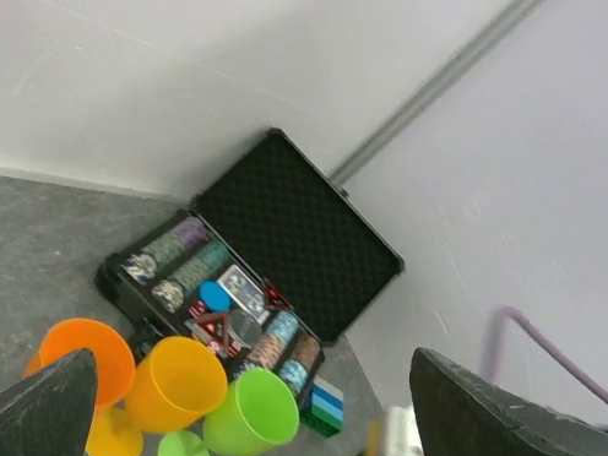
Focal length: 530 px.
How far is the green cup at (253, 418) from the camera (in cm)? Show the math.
Real size ≈ 10.2 cm
Endpoints: (218, 454), (286, 386)
Size in the image = √((286 − 218)² + (454 − 386)²) = 96 px
Depth = focal length × real size / size in the image = 530 × 10.2 / 96 = 56.3 cm
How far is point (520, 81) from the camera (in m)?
0.85
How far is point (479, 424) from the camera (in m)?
0.10
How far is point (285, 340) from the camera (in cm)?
79.4
